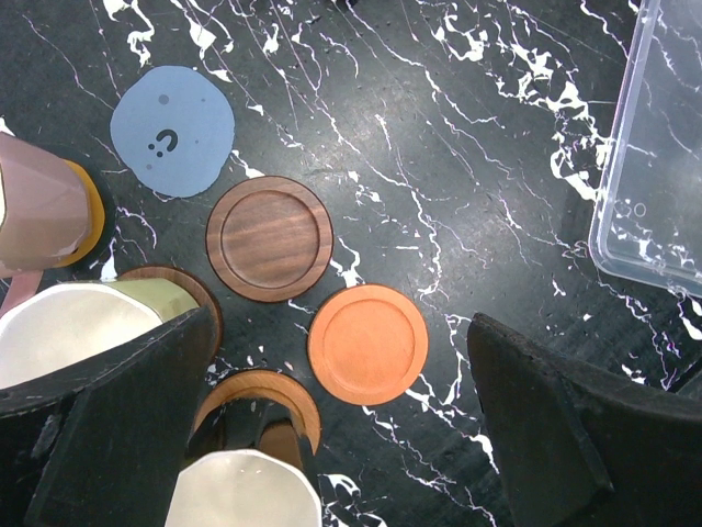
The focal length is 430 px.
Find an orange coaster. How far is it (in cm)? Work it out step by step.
Pixel: (368, 343)
Endpoints: (307, 345), (428, 345)
Size in pixels = 428 - 307 = 121 px
True size ≈ 9.0 cm
Distance = focal length · true size / size in pixels = 430 · 9.0 / 121 = 32.0 cm
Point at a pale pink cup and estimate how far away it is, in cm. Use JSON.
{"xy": [37, 214], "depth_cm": 21.0}
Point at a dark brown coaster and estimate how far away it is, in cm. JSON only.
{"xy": [269, 239], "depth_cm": 30.5}
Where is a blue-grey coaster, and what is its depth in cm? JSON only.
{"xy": [173, 130], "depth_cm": 29.8}
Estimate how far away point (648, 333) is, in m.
0.350
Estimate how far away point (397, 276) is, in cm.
32.3
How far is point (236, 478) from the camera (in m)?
0.293
